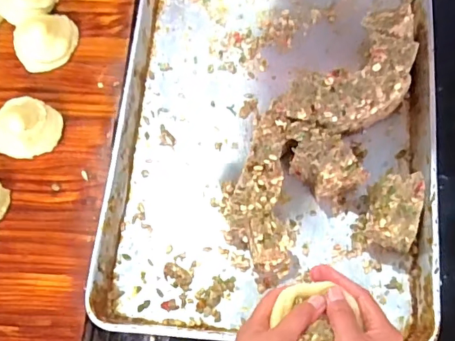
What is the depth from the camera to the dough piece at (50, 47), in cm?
64.1
